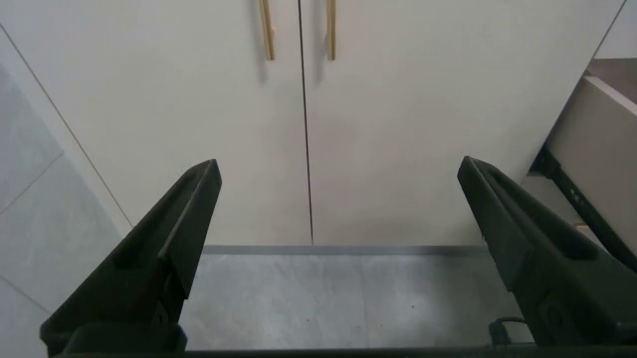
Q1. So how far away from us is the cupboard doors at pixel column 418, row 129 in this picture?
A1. Approximately 19.4 in.

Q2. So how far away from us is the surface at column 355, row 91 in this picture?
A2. Approximately 17.8 in.

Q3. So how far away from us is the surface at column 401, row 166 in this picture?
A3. Approximately 21.3 in.

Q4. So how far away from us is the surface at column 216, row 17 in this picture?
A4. Approximately 15.3 in.

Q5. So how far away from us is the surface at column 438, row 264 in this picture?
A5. Approximately 31.8 in.

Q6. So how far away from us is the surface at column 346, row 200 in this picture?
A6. Approximately 23.2 in.

